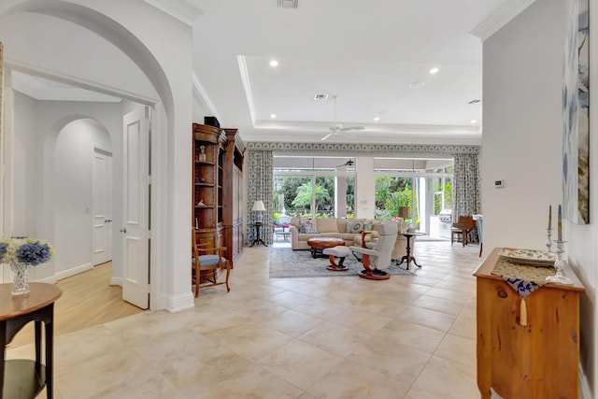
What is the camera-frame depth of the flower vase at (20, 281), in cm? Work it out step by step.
Edges: (18, 262), (18, 296)
Real size across the view ≈ 19.0 cm
Apparent size = 296 - 262 = 34 px
Focal length ≈ 280 px
Depth = focal length * real size / apparent size = 280 * 19.0 / 34 = 156.5 cm
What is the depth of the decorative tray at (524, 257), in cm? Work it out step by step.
Edges: (499, 254), (556, 260)
Real size across the view ≈ 37.7 cm
Apparent size = sqrt((556 - 499)^2 + (260 - 254)^2) = 57 px
Depth = focal length * real size / apparent size = 280 * 37.7 / 57 = 185.2 cm
